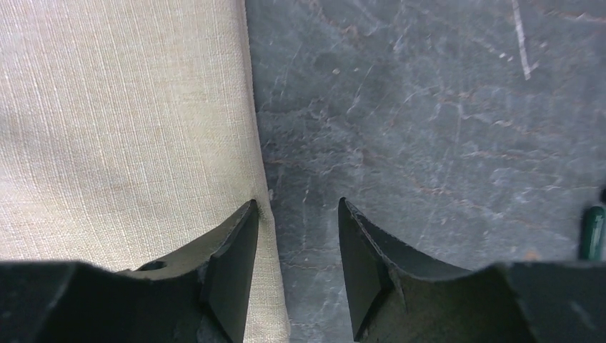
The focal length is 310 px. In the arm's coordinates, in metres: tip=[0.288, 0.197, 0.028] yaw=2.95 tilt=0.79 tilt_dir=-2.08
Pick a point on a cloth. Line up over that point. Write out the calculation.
Cloth: pixel (131, 163)
Going straight down, the gripper lands at: (287, 197)
Gap right in the picture ≈ -0.075 m
Gap up in the picture ≈ 0.022 m
Picture right, in the arm's axes = (cos(yaw), sin(yaw)) = (cos(2.95), sin(2.95)) = (-0.982, 0.190)
Picture up, in the arm's axes = (-sin(yaw), cos(yaw)) = (-0.190, -0.982)
Move = gap right × picture right + gap up × picture up = -0.075 × (-0.982, 0.190) + 0.022 × (-0.190, -0.982) = (0.069, -0.036) m
Goal = tip + move = (0.288, 0.197) + (0.069, -0.036) = (0.357, 0.161) m
Length of the move = √(0.069² + (-0.036)²) = 0.078 m
Already lined up (within 0.02 m)? 0.078 ≥ 0.02, so no
